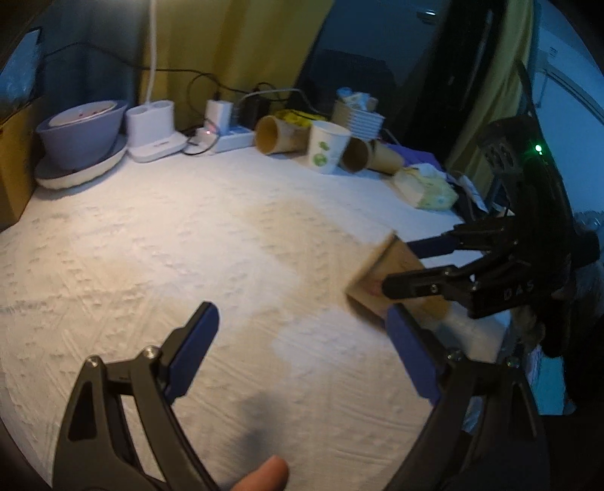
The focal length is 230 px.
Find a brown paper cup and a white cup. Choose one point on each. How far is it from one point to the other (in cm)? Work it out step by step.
Brown paper cup: at (269, 132), depth ≈ 39.7 cm
White cup: at (330, 138), depth ≈ 34.5 cm
Gap across the image ≈ 11.4 cm
Depth gap = 39.7 − 34.5 = 5.2 cm
Distance = √(gap across the image² + depth gap²) = √(11.4² + 5.2²) = 12.5 cm
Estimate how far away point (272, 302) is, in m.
0.183
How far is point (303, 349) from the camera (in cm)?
16.0
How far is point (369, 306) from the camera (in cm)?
17.5
